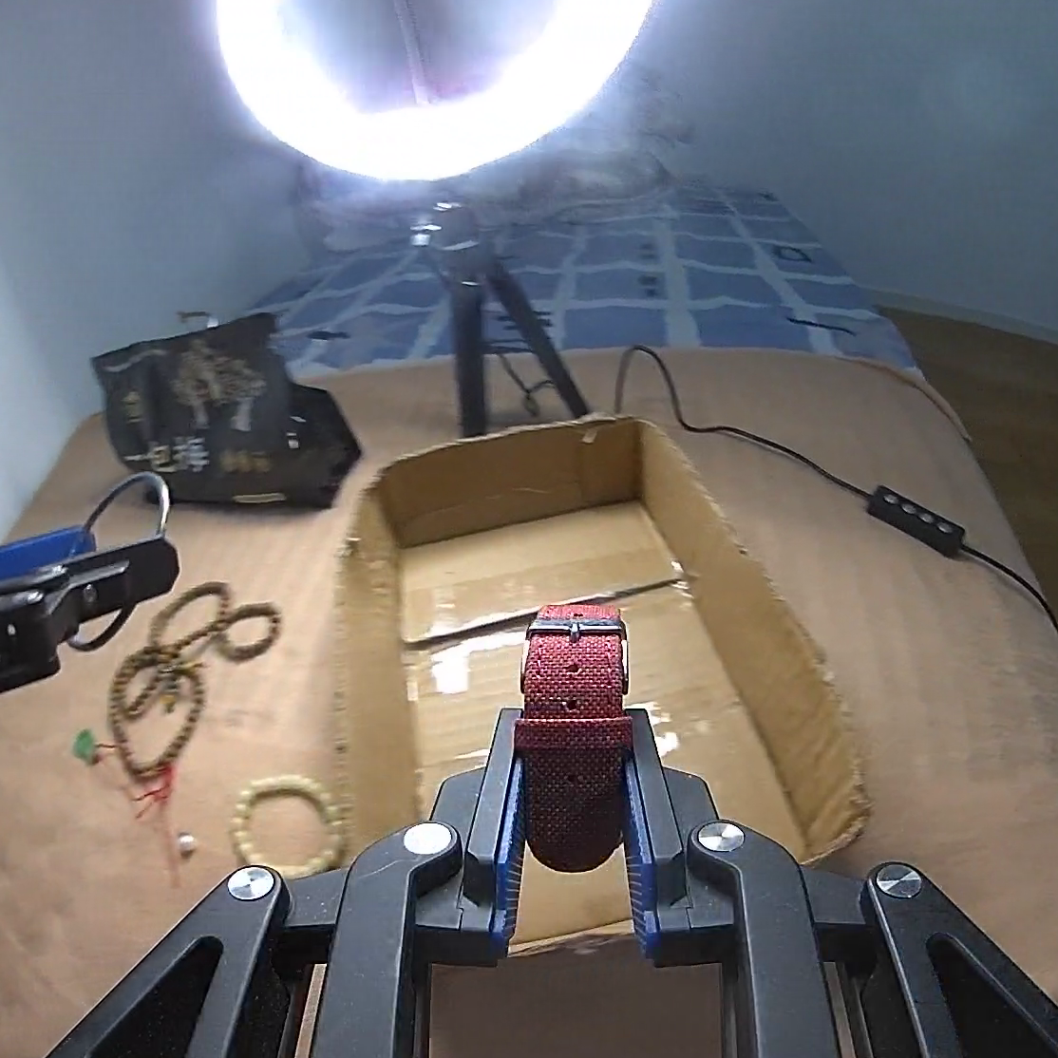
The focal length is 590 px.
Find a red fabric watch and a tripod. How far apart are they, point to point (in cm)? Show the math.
Red fabric watch: pixel (572, 730), depth ≈ 9.7 cm
Tripod: pixel (450, 233), depth ≈ 29.2 cm
Difference across the image ≈ 23.5 cm
Depth difference = 29.2 - 9.7 = 19.5 cm
Distance = √(difference across the image² + depth difference²) = √(23.5² + 19.5²) = 30.5 cm
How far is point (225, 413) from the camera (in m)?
0.360
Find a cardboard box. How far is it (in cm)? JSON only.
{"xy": [477, 533], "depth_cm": 35.6}
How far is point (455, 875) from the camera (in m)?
0.073
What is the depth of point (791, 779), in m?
0.221
